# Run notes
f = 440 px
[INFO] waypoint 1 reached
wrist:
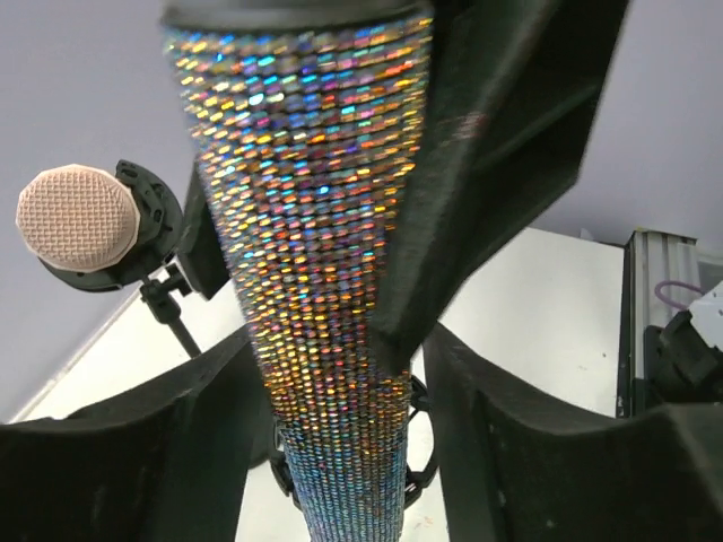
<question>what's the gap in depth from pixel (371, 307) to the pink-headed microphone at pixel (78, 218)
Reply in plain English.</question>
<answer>Roughly 113 mm farther from the camera.</answer>
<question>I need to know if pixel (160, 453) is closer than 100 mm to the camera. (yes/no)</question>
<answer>yes</answer>
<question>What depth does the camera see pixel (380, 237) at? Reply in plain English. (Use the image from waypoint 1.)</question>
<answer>71 mm or so.</answer>
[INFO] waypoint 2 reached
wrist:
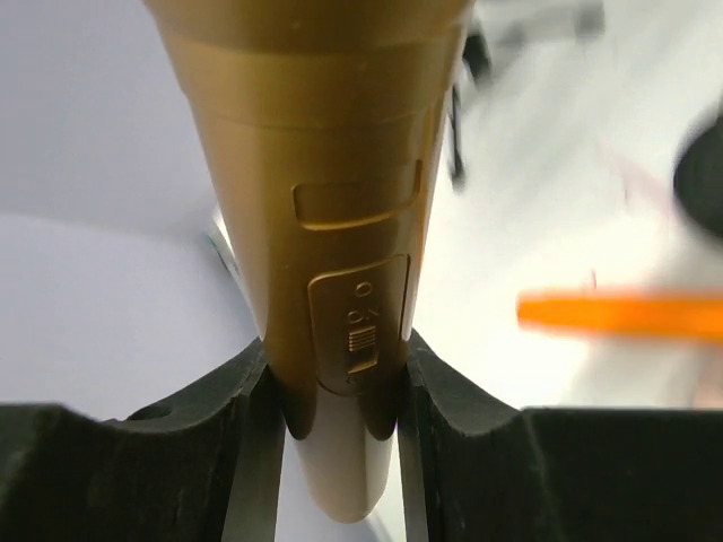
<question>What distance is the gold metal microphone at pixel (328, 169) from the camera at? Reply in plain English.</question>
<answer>Approximately 58 mm.</answer>
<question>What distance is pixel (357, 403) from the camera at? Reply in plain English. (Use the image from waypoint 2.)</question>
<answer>It's 105 mm away.</answer>
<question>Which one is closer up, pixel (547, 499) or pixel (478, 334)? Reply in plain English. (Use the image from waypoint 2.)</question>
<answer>Pixel (547, 499) is closer.</answer>
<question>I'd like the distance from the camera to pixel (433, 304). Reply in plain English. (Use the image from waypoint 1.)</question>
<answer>It's about 76 mm away.</answer>
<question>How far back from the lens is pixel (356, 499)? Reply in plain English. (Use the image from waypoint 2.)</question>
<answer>Maybe 148 mm.</answer>
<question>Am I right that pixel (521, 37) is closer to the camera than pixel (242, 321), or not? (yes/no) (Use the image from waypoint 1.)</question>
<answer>yes</answer>
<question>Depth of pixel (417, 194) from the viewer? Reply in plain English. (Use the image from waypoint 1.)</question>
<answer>It's roughly 69 mm from the lens.</answer>
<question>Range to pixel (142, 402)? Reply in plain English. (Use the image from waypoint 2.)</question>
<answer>Depth: 445 mm.</answer>
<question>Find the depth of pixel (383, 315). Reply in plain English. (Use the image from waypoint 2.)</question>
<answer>Roughly 86 mm from the viewpoint.</answer>
